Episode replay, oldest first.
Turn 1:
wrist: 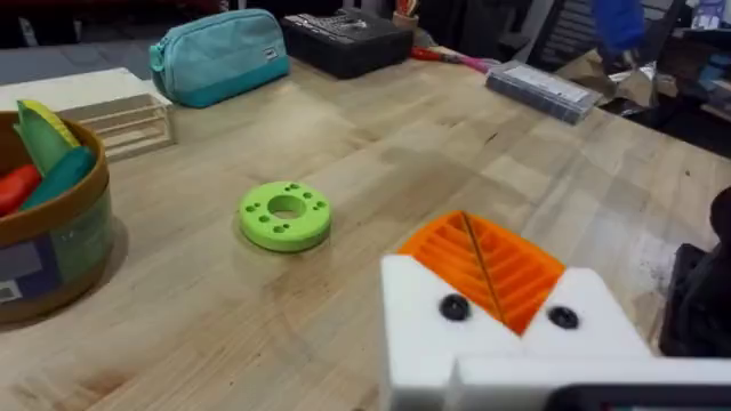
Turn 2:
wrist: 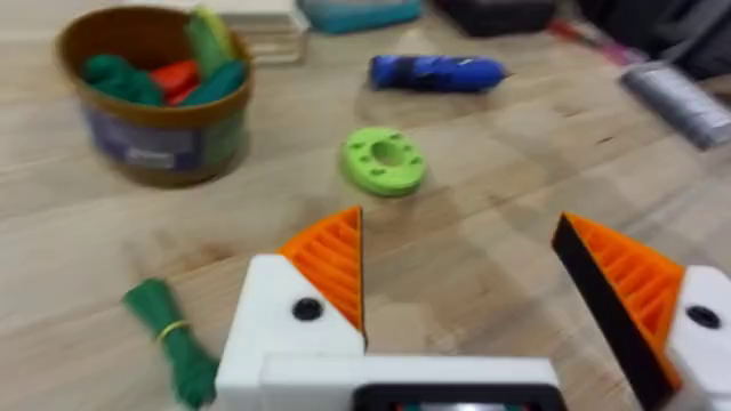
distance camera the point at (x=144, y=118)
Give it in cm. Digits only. 29.0
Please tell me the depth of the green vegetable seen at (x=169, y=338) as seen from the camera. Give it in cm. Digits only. 27.5
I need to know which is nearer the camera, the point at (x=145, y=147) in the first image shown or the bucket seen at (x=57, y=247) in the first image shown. bucket seen at (x=57, y=247) in the first image shown
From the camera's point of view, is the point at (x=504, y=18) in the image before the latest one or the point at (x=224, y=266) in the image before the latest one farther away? point at (x=504, y=18) in the image before the latest one
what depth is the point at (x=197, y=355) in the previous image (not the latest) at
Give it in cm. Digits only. 29.4
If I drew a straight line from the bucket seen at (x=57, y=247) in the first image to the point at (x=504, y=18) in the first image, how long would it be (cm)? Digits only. 173.2
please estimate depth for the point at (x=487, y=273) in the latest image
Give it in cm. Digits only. 40.7
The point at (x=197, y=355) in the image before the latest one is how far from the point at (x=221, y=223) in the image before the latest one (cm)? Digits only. 14.1
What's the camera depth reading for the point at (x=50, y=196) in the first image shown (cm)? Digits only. 26.9
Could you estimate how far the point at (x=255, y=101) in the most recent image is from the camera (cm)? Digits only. 46.6
